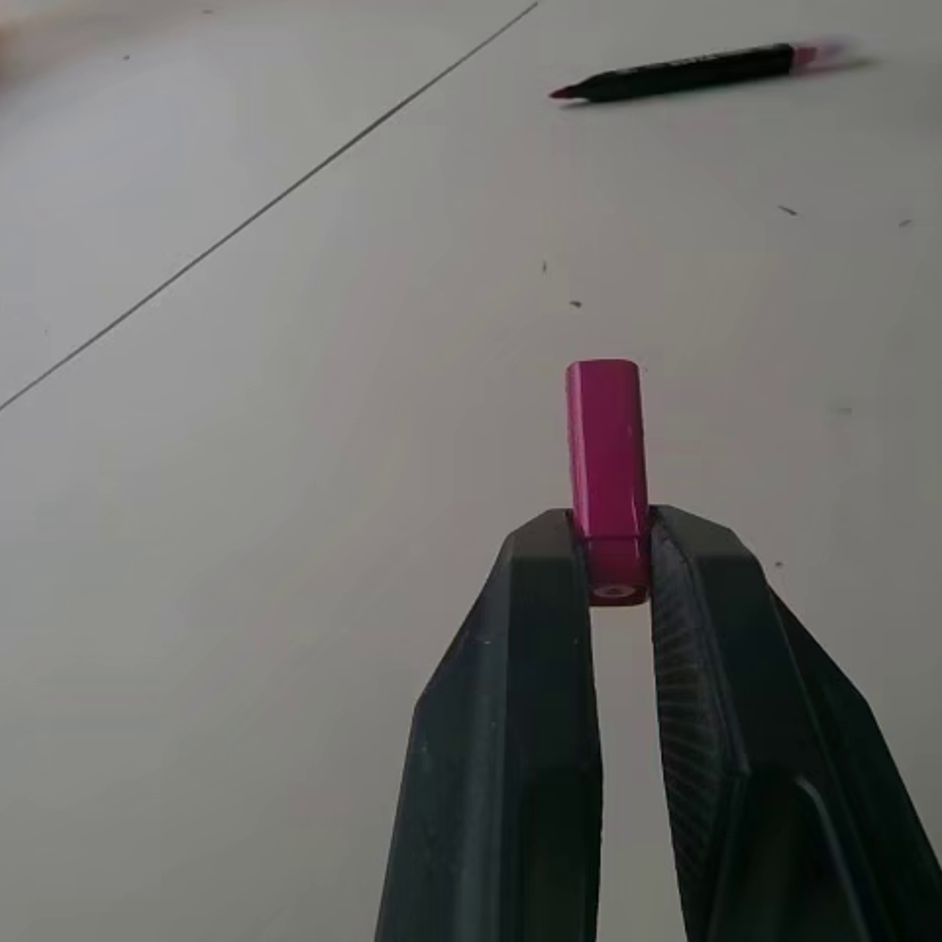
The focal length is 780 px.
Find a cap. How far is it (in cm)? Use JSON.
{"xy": [607, 471], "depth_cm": 9.8}
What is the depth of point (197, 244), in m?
0.223
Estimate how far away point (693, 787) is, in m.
0.068
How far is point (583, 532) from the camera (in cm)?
9.7
